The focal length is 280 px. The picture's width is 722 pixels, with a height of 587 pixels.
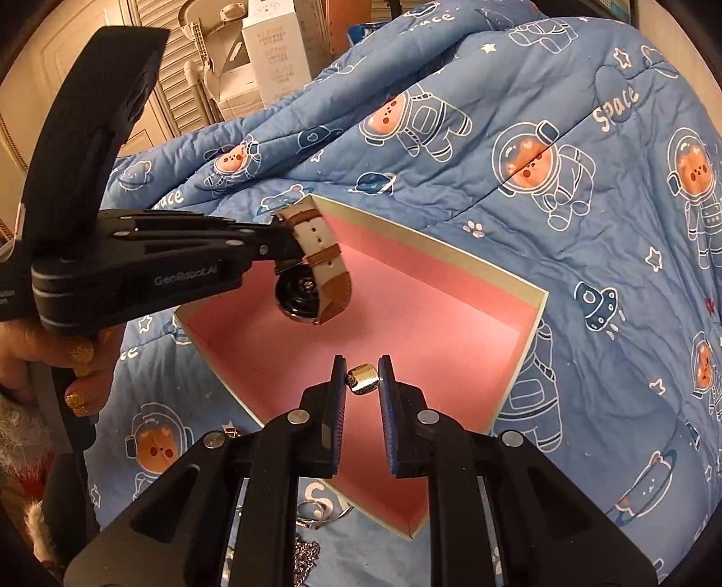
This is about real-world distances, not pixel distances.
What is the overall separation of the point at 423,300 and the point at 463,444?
0.147 metres

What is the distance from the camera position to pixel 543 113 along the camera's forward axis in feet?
0.534

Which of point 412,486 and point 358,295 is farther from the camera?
point 358,295

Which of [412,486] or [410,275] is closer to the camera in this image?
[412,486]

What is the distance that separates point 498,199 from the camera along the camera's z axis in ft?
0.730

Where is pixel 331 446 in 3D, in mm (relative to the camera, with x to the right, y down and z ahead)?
(-8, 42, 66)

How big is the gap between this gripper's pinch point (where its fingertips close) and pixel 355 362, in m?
0.054

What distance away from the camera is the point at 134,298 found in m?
0.063

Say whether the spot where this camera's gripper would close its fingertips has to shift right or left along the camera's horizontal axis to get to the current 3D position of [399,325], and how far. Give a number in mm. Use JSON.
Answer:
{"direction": "right", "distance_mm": 26}

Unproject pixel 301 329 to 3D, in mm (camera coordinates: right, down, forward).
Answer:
(-44, 28, 203)

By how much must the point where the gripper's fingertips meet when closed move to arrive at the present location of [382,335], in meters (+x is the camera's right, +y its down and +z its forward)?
(0.015, -0.006, 0.062)

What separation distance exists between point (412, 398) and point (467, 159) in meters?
0.228

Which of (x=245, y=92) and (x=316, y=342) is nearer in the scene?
(x=316, y=342)

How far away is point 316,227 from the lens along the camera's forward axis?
5.03 inches

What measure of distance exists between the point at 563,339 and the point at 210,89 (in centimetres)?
135.4

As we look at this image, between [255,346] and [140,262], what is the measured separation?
0.145m

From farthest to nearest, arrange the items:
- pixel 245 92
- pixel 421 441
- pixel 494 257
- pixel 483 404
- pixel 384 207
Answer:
pixel 245 92 → pixel 384 207 → pixel 494 257 → pixel 483 404 → pixel 421 441

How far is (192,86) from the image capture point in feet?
2.619

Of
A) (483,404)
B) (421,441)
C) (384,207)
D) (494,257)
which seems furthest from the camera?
(384,207)

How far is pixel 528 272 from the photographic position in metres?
0.201

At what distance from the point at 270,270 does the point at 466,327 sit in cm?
16.2

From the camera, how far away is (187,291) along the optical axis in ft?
0.267

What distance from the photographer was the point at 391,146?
9.82 inches

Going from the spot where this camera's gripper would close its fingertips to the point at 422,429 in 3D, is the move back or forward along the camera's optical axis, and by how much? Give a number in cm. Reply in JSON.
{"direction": "back", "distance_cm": 5.8}

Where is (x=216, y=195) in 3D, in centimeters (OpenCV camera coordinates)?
(-19.0, -12.7, 31.6)

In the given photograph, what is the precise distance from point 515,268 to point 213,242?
216mm

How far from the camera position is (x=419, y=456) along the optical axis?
6.3 centimetres
